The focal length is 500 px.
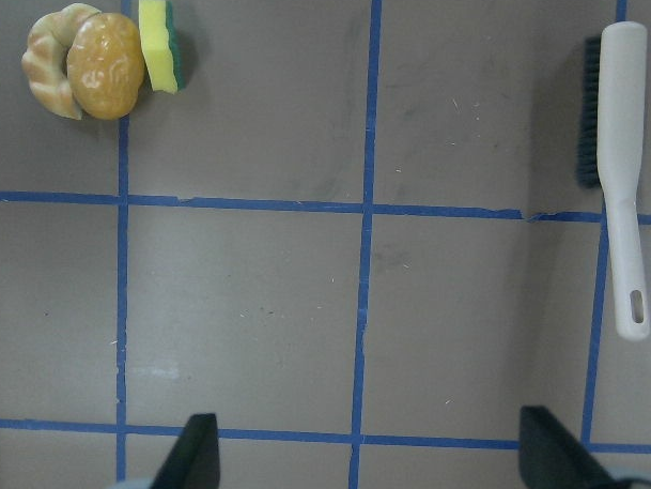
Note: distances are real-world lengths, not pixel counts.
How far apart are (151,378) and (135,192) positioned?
7.50 inches

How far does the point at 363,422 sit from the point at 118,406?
0.255m

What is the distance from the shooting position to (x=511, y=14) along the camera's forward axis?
0.471 metres

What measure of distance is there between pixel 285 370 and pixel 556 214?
0.312 meters

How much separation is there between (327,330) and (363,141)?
0.191m

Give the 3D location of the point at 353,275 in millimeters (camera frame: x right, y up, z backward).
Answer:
(28, -31, -497)

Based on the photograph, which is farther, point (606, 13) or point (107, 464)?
point (107, 464)

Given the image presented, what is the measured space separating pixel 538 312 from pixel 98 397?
1.500ft

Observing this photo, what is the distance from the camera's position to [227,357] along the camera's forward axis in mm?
507

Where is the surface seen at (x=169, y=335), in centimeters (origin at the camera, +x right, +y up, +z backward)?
(-15.9, -9.3, -50.6)

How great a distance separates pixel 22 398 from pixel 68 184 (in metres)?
0.228

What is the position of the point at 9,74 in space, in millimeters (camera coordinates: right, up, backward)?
(-313, 168, -490)

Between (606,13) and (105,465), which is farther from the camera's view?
(105,465)

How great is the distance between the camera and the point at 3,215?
1.636 feet

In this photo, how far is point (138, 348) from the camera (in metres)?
0.508

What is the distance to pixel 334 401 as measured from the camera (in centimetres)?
51.0

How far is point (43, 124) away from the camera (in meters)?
0.492

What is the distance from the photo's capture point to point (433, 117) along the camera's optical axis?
1.580 ft

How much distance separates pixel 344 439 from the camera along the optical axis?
1.685ft

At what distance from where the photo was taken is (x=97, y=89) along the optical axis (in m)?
0.442
